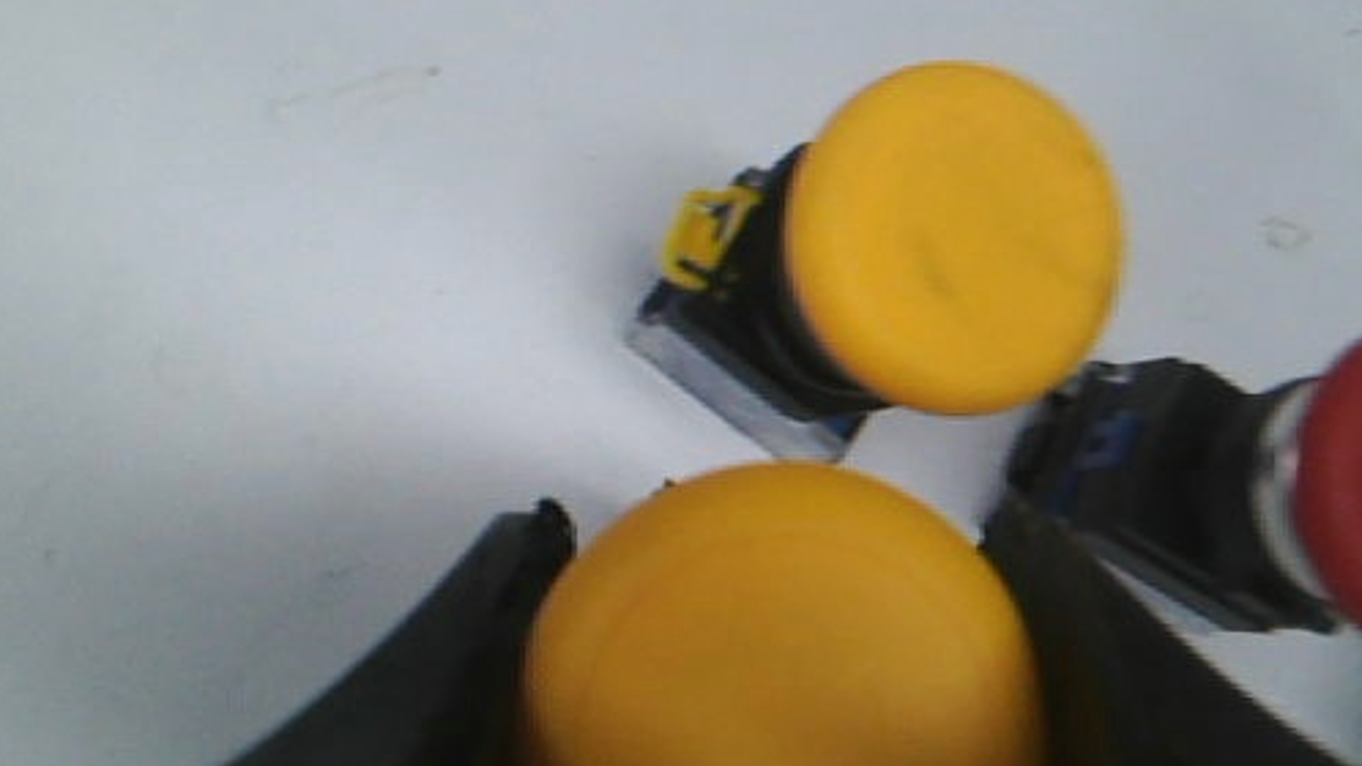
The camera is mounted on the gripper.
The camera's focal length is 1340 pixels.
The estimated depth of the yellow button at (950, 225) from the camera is 14.0 centimetres.
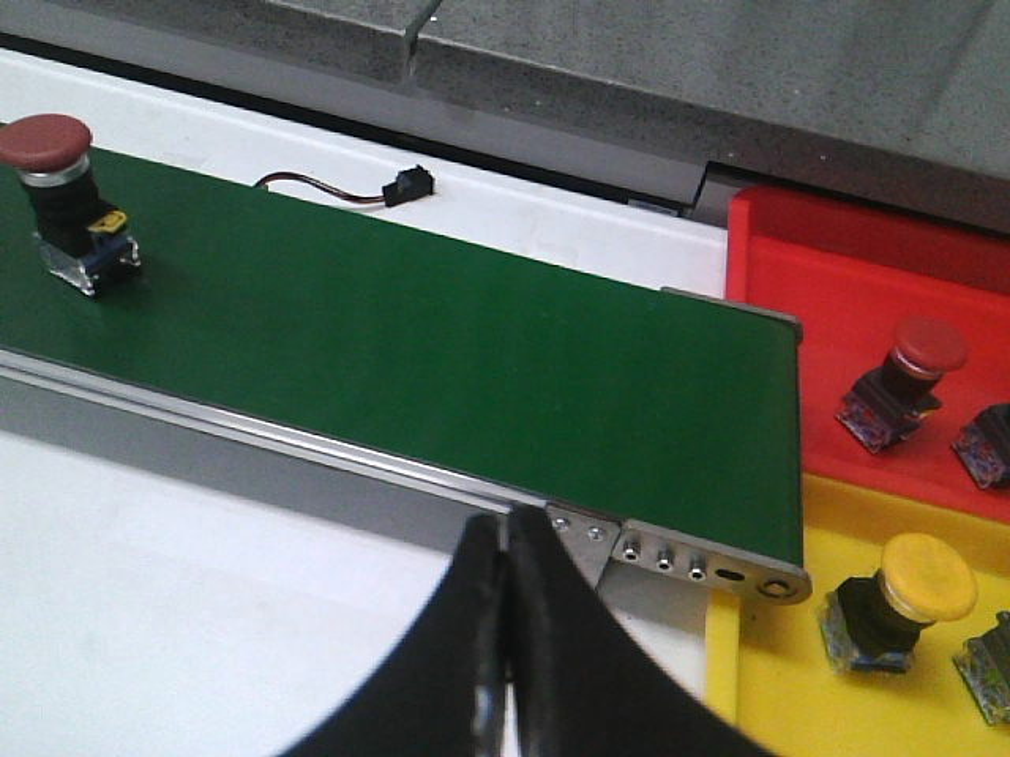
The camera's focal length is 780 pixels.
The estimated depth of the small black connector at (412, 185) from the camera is 56.1 centimetres.
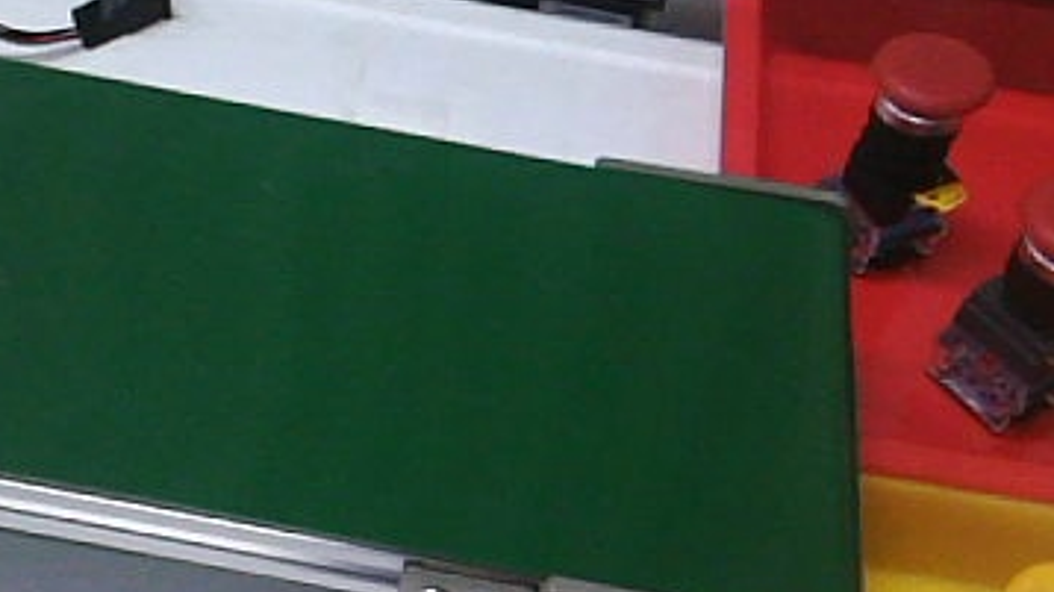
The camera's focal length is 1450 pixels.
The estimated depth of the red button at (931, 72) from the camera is 46.1 centimetres.
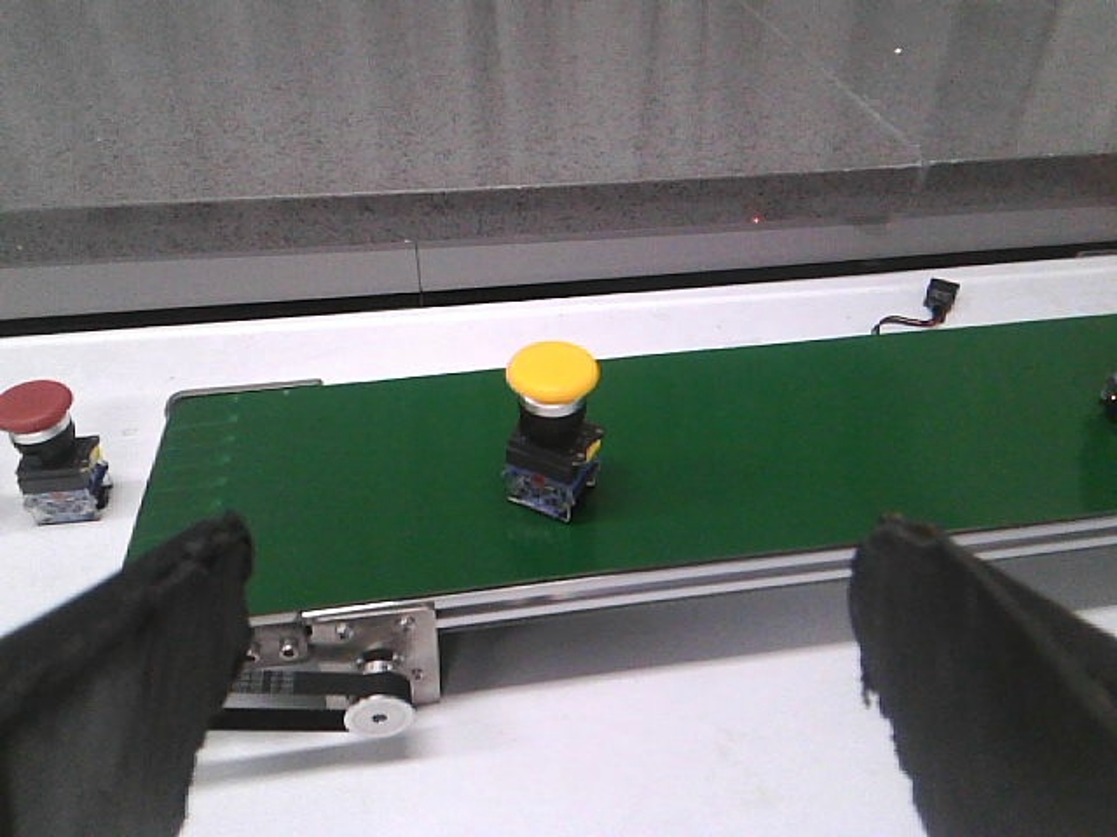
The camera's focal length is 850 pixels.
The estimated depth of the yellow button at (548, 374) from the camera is 35.3 centimetres.
